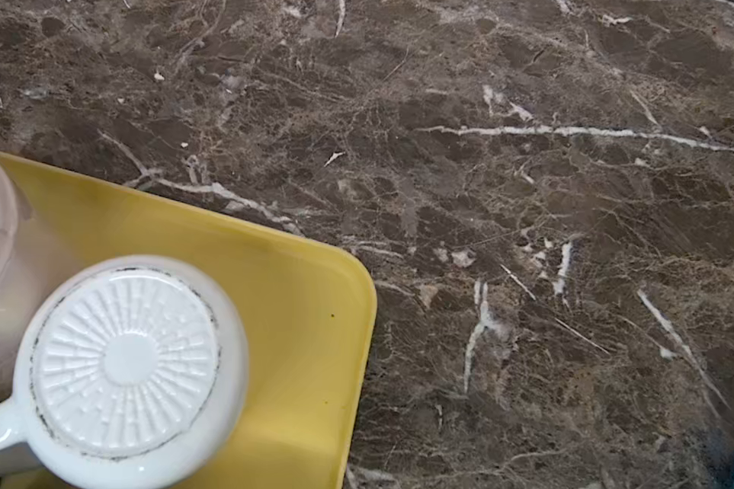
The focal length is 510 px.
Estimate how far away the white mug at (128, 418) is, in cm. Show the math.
True size ≈ 8.3 cm
Edge pixels: (23, 337), (194, 470)
Apparent size = √((194 − 23)² + (470 − 337)²) = 217 px
Distance = focal length × true size ÷ apparent size = 510 × 8.3 ÷ 217 = 19.5 cm
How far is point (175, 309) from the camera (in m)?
0.213
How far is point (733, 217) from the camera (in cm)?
38.2
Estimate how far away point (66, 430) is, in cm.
19.3
